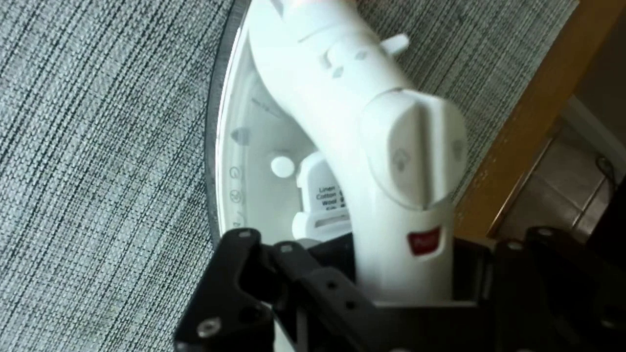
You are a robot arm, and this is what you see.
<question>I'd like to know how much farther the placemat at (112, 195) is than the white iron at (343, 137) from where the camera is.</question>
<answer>69 millimetres</answer>
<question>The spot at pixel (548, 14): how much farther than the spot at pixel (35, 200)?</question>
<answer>76 millimetres</answer>
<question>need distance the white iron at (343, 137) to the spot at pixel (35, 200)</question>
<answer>164 millimetres</answer>
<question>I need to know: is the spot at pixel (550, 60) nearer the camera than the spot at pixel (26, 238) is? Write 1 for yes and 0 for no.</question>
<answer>0</answer>
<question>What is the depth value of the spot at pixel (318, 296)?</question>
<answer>92 millimetres</answer>
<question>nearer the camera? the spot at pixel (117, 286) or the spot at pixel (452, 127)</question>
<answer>the spot at pixel (452, 127)</answer>
